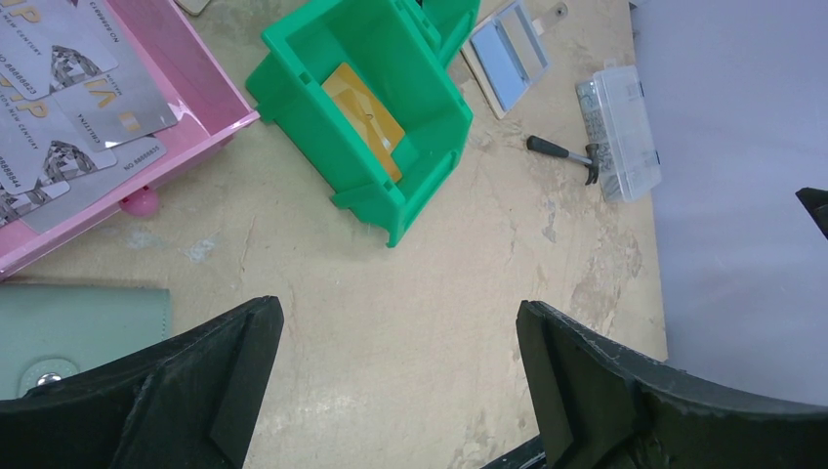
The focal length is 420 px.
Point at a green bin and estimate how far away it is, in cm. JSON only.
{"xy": [360, 33], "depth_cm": 35.4}
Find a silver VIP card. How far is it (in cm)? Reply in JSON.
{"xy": [53, 56], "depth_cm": 24.5}
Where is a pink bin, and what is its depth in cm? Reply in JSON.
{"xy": [217, 112], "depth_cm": 27.1}
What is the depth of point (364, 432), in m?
0.361
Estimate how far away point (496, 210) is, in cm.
49.9
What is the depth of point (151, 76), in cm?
27.6
